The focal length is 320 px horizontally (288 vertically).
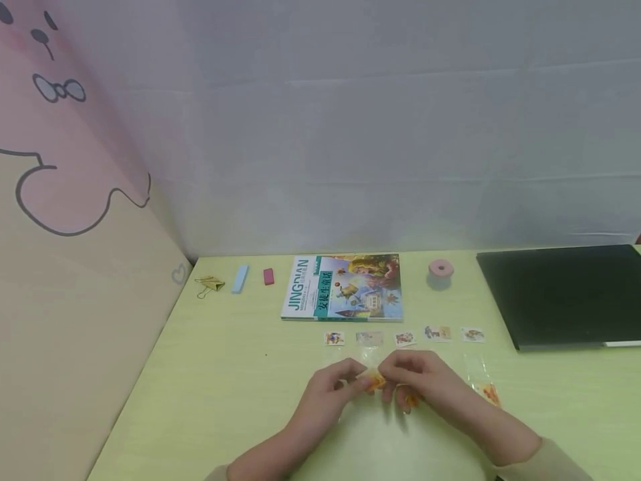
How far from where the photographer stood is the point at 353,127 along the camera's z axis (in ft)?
1.663

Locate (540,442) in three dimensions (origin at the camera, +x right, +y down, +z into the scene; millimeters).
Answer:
(249, 254, 350)

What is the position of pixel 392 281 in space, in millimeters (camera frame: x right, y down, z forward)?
(145, 91, 639)

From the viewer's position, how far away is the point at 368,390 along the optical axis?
0.448 metres

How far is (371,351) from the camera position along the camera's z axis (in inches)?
21.61

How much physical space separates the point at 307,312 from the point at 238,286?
0.598 feet

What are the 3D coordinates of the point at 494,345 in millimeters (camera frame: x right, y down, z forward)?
(295, 196, 527)

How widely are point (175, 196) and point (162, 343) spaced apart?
12.59 inches

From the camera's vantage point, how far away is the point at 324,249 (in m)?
0.685

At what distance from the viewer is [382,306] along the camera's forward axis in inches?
23.58

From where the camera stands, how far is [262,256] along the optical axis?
0.749 m

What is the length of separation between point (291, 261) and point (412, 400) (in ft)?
1.239

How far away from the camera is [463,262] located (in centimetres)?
65.0

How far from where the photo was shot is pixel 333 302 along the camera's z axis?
2.045ft

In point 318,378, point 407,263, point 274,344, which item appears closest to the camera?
point 318,378

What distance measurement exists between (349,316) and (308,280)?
12.6 cm

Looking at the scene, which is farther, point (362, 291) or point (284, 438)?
point (362, 291)

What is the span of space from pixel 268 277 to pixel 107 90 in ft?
1.494

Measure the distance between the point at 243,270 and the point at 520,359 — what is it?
0.568 metres

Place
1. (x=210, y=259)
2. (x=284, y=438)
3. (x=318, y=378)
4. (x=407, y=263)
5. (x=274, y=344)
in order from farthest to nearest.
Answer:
(x=210, y=259) > (x=407, y=263) > (x=274, y=344) > (x=318, y=378) > (x=284, y=438)

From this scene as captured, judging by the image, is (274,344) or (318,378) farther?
(274,344)

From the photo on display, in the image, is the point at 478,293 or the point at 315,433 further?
the point at 478,293

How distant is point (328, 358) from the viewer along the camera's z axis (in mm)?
561
